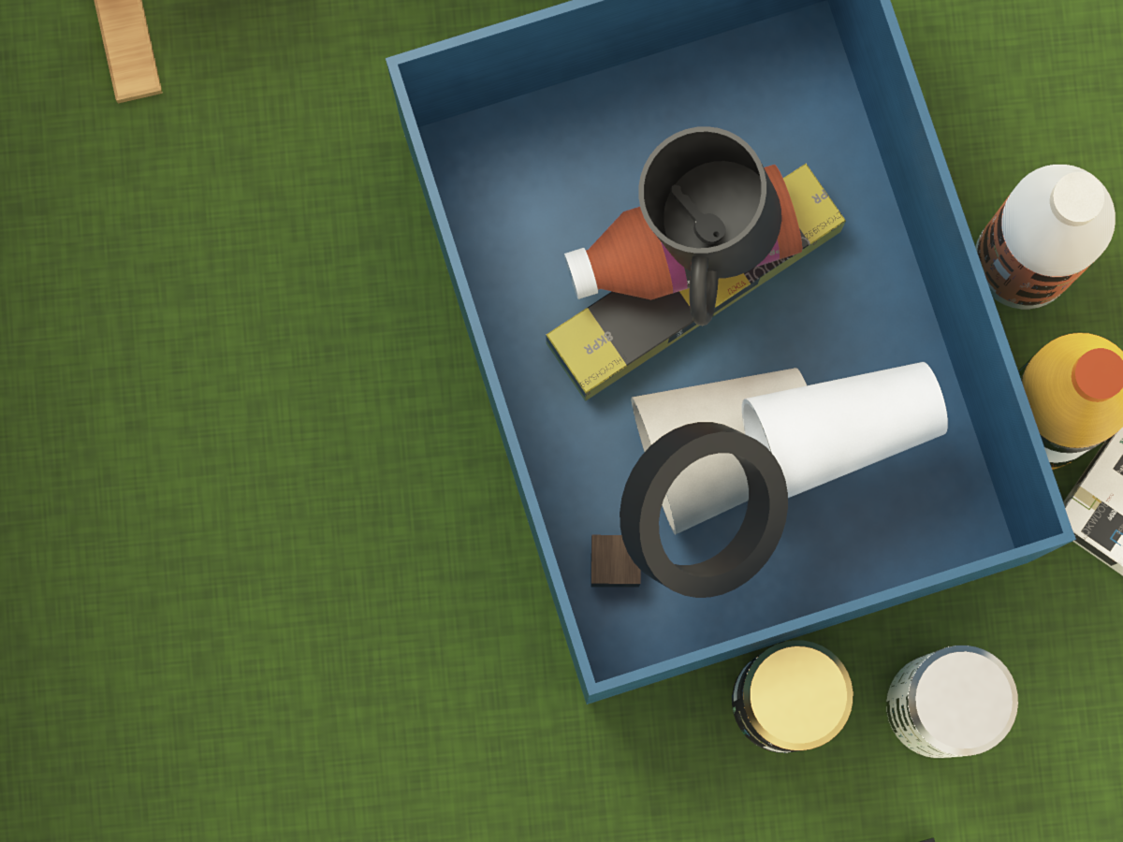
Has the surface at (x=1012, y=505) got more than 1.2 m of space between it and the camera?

Yes.

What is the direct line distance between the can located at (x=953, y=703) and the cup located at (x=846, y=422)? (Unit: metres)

Around 0.18 m.

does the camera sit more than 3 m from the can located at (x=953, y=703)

No.

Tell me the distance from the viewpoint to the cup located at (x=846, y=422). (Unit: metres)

Around 1.68 m.

